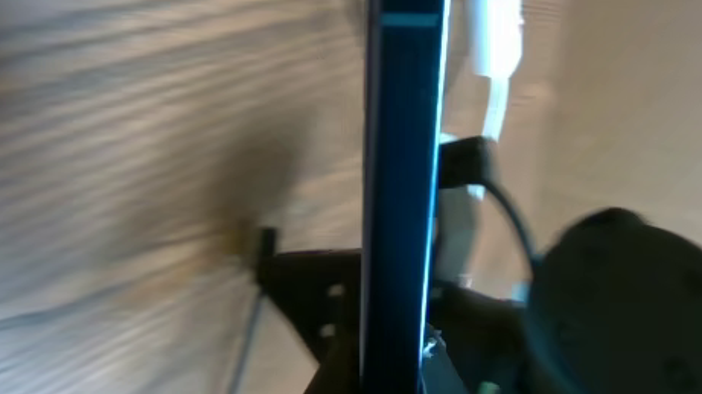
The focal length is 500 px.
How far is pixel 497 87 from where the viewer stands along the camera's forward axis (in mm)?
588

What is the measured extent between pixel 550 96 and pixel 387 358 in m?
0.88

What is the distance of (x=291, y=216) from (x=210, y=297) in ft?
0.23

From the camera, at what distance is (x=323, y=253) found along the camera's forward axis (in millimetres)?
267

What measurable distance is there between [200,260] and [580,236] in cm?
18.4

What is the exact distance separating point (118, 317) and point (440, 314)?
0.469 feet

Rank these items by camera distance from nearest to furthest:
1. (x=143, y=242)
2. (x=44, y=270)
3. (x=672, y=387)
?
(x=672, y=387)
(x=44, y=270)
(x=143, y=242)

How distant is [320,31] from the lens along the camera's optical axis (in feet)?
0.96

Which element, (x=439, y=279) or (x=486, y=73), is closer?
(x=439, y=279)

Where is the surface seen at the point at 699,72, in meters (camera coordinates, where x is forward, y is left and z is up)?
(0.759, -0.555, 0.199)

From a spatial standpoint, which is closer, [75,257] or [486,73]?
[75,257]

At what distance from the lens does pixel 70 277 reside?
0.20m

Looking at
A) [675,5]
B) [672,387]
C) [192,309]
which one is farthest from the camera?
[675,5]

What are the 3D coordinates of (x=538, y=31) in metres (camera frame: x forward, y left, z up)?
(0.694, -0.268, 0.238)

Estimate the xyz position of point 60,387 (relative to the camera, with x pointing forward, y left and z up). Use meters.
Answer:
(0.208, 0.120, -0.078)

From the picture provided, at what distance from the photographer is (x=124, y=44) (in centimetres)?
19.6

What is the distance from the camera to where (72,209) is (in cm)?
19.5

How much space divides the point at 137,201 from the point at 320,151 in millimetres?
131

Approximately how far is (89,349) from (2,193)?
3.10 inches

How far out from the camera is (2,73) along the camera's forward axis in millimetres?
164

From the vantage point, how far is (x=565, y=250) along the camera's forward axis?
0.480ft

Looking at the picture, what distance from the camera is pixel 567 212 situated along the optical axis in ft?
3.10

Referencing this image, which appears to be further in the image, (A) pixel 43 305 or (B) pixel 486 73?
(B) pixel 486 73
